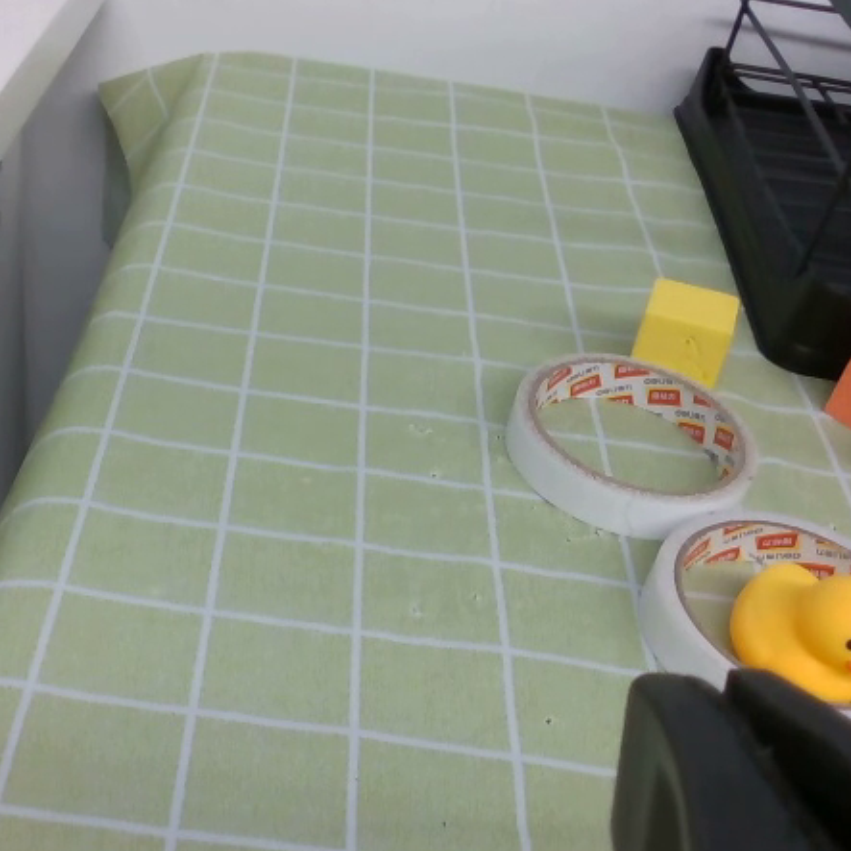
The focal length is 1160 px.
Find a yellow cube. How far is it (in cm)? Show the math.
Position in the image: (684, 335)
Edge pixels: (646, 314), (729, 344)
Size in the image = √((729 − 646)² + (344 − 314)²) = 88 px
Real size ≈ 3.5 cm
Depth = focal length × real size ÷ size in the image = 1160 × 3.5 ÷ 88 = 46.1 cm
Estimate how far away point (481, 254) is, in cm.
57.7
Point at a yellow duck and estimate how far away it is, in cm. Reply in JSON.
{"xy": [800, 627], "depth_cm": 36.8}
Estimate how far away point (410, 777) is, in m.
0.335
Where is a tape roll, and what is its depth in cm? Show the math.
Position in the image: (607, 502)
Edge pixels: (511, 408), (748, 487)
Size in the image = √((748 − 511)² + (487 − 408)²) = 250 px
Real size ≈ 9.0 cm
Depth = focal length × real size ÷ size in the image = 1160 × 9.0 ÷ 250 = 41.8 cm
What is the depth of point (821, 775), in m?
0.091
